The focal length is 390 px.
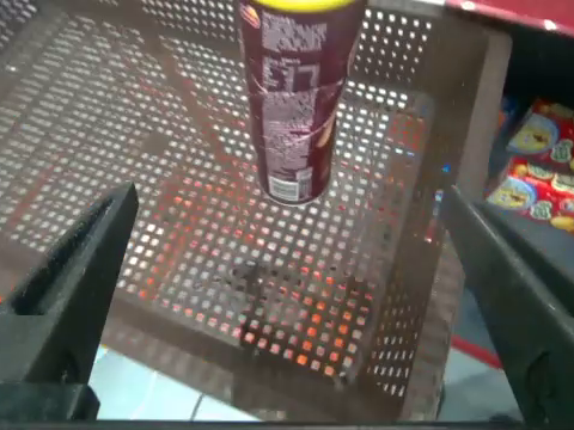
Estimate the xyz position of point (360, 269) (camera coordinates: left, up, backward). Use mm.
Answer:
(-63, -47, -346)

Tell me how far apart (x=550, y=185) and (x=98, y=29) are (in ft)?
2.11

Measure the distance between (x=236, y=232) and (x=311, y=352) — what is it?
12.4cm

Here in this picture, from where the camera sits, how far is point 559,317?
8.4cm

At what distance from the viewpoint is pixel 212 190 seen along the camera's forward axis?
371 mm

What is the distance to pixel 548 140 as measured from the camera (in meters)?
0.65

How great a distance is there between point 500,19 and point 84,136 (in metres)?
0.40

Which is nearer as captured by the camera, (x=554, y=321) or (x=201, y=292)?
(x=554, y=321)

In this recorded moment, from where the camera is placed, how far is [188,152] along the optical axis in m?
0.39

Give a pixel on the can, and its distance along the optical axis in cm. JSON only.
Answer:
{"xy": [294, 102], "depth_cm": 23.8}

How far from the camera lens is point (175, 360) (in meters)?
0.24

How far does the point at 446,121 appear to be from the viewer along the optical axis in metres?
0.36

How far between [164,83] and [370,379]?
1.144 feet

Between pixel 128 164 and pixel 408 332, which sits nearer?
pixel 408 332

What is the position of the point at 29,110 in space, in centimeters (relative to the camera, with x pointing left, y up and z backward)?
(27.6, 11.2, -39.8)

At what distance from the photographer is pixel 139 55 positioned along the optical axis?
0.42 meters

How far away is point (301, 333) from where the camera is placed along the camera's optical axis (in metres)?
0.33

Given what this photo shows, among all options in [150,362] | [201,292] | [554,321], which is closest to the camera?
[554,321]
